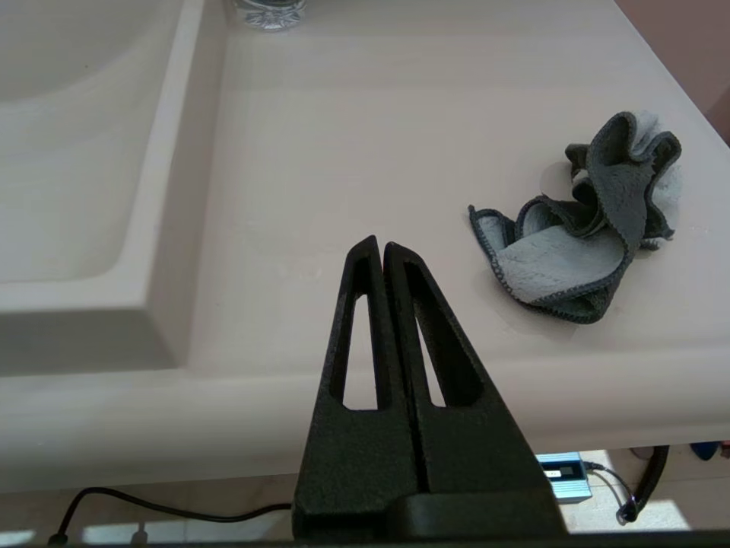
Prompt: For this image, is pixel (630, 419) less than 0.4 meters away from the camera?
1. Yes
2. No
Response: 1

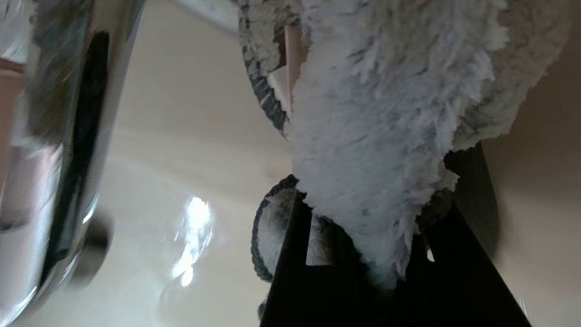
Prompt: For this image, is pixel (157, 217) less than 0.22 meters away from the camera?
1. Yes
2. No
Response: 2

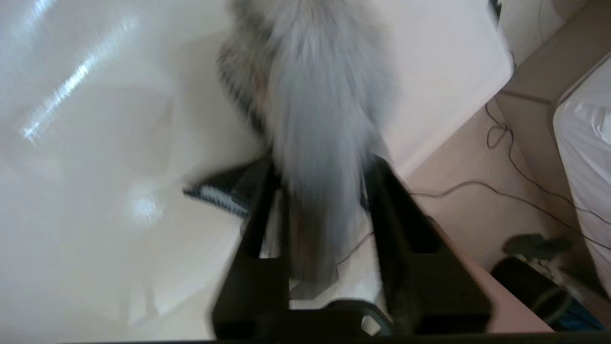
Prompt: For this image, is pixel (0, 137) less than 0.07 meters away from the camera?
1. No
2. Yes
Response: 1

